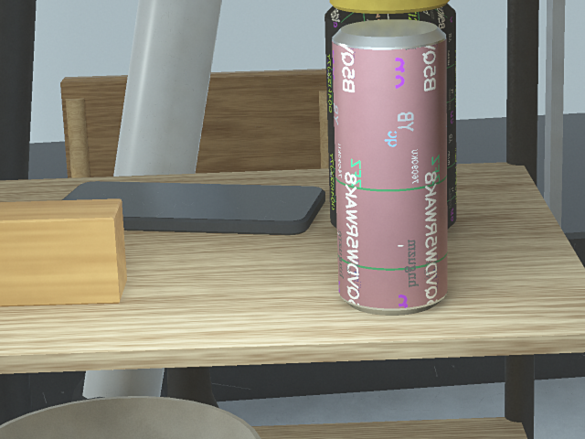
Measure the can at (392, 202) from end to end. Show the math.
True size ≈ 14.0 cm
Edges: (388, 19), (396, 314)
Size in pixels = √((396 - 388)² + (314 - 19)²) = 295 px
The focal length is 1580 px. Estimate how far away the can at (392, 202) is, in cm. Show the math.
Distance from the camera = focal length × true size / size in pixels = 1580 × 14.0 / 295 = 75.0 cm
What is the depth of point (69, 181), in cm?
100.1
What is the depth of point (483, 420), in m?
1.06
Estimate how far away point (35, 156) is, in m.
5.31
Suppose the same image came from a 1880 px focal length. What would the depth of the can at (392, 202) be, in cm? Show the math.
Distance from the camera = focal length × true size / size in pixels = 1880 × 14.0 / 295 = 89.2 cm
